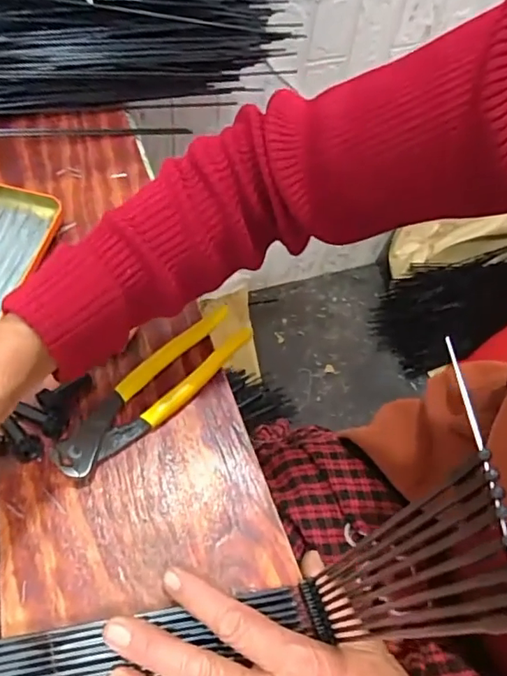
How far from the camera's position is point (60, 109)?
51.7 centimetres

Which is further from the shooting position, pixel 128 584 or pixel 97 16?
pixel 97 16

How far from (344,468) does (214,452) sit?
0.686 ft

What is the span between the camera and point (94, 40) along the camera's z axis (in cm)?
51.6

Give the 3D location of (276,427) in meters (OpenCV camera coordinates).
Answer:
(0.032, 0.125, 0.721)

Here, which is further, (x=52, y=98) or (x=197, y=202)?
(x=52, y=98)

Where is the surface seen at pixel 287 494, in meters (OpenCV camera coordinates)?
(0.033, 0.156, 0.517)

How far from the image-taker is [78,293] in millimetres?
260

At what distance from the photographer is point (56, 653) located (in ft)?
0.87

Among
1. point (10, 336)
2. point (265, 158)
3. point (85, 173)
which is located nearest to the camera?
point (10, 336)

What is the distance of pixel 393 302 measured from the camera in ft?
4.29

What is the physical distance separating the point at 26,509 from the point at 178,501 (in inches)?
3.69

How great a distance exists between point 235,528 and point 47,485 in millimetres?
123

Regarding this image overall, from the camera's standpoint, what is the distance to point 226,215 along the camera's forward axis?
0.955ft

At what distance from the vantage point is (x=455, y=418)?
0.45m

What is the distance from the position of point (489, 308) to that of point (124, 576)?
3.751ft

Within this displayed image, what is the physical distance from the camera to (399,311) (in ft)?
4.27

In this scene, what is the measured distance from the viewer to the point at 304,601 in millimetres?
302

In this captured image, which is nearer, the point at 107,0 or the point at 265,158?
the point at 265,158

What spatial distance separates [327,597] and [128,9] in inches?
21.12

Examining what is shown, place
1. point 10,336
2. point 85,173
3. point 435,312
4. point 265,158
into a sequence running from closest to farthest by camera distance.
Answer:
point 10,336
point 265,158
point 85,173
point 435,312

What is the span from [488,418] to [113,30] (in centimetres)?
49.2

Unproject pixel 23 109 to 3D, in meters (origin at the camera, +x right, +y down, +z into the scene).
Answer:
(-0.217, -0.213, 0.506)
